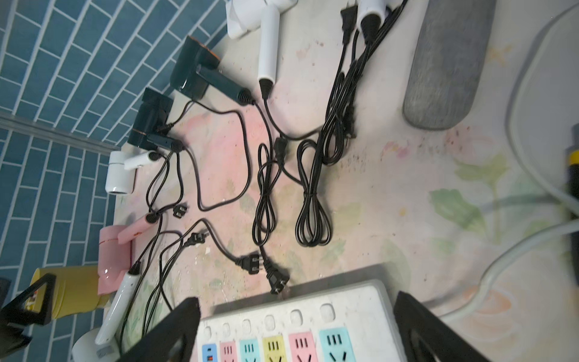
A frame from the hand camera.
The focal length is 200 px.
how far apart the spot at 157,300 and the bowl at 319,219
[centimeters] Not visible.
